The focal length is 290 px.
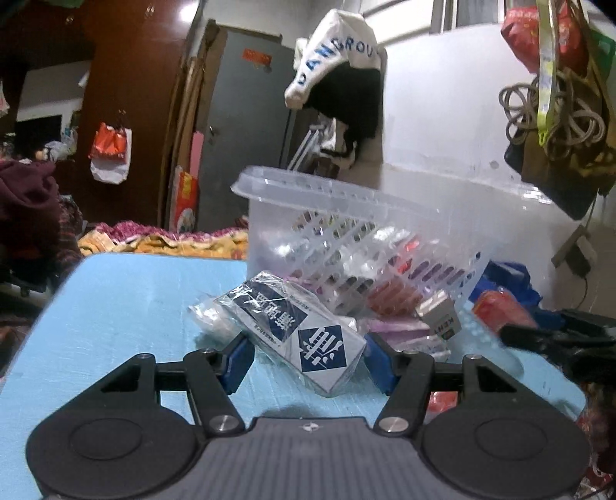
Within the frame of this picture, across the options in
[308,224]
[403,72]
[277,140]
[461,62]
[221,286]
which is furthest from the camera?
[277,140]

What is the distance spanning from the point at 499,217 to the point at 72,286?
0.989 metres

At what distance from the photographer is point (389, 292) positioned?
0.866 feet

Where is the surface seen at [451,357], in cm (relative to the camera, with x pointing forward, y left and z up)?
(27.1, -15.4, -9.0)

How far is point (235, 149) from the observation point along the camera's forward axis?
2400mm

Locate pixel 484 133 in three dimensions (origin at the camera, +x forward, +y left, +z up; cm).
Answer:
(74.2, -59.0, 46.7)

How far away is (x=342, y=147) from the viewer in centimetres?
133.2

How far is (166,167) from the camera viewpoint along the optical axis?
2.040 meters

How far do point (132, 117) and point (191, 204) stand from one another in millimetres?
951

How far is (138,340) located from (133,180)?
7.275ft

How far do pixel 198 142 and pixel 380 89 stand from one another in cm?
173.6

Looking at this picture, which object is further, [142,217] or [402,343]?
[142,217]

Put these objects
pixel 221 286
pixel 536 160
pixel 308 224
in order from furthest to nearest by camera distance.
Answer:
pixel 536 160, pixel 221 286, pixel 308 224

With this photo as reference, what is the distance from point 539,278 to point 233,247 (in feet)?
3.347

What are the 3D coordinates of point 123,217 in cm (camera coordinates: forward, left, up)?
(194.0, 148.6, 44.9)

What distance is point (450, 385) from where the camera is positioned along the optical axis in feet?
0.279

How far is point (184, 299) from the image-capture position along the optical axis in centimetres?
26.7

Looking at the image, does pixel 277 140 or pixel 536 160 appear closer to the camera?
pixel 536 160

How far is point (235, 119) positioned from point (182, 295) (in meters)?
2.504

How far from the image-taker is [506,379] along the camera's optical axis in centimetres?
6.8

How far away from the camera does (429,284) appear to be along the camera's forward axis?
0.266 meters

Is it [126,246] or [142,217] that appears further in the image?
[142,217]

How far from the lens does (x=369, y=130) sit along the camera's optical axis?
1254mm
